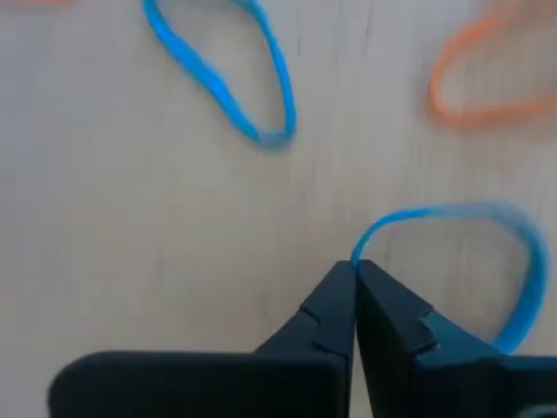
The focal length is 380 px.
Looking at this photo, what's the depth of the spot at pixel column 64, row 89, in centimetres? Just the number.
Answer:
14.8
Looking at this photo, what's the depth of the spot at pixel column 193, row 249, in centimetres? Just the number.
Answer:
13.2
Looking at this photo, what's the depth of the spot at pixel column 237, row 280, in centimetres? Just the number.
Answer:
12.8
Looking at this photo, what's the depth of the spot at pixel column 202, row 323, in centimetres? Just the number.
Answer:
12.8
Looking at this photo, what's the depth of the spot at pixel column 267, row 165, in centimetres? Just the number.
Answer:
13.2
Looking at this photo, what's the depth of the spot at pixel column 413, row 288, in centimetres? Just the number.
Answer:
11.9
